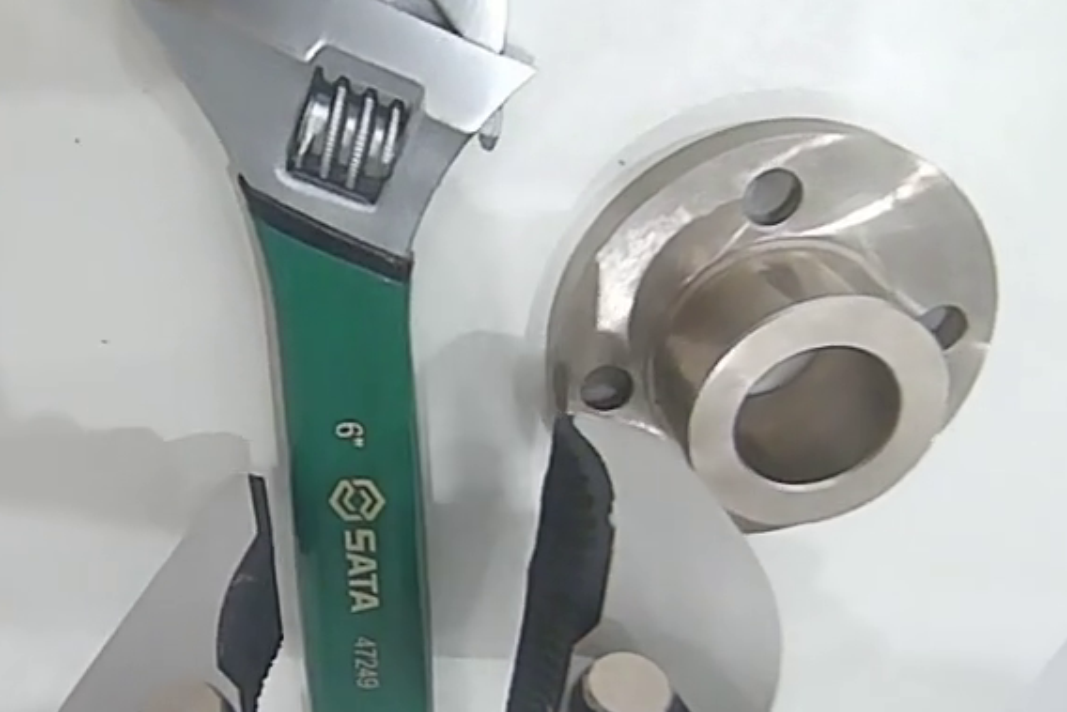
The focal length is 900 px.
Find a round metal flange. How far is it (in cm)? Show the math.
Pixel: (788, 294)
Endpoints: (611, 201), (949, 418)
Apparent size = √((949 − 611)² + (418 − 201)²) = 402 px
Physical size ≈ 4.7 cm
Distance from the camera = focal length × physical size ÷ apparent size = 900 × 4.7 ÷ 402 = 10.5 cm
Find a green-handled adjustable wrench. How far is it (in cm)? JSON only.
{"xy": [344, 94], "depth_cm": 9.6}
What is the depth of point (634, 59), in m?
0.101
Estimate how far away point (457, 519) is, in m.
0.138
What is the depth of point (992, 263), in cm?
10.7
